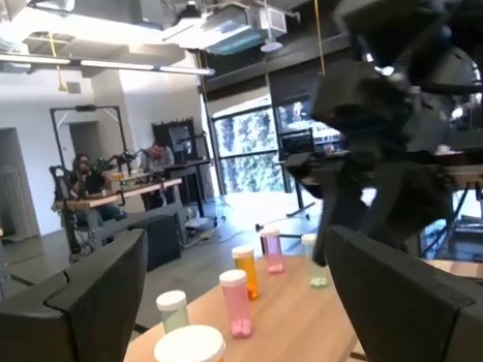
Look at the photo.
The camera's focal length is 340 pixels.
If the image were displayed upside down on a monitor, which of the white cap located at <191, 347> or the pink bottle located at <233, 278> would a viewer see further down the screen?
the pink bottle
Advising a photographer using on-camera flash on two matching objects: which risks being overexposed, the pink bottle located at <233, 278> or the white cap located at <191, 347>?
the white cap
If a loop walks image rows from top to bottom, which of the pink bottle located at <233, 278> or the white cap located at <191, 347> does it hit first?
the pink bottle
